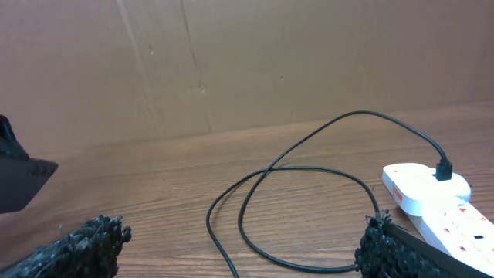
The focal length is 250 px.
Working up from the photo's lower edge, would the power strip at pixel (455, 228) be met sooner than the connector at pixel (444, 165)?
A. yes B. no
A. yes
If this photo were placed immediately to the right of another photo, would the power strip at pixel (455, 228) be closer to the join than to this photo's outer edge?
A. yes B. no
B. no
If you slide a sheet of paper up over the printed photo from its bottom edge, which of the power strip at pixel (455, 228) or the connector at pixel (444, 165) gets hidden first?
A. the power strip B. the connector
A. the power strip
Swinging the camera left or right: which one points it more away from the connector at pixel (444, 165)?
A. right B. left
B. left
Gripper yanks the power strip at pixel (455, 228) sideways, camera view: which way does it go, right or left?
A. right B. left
B. left
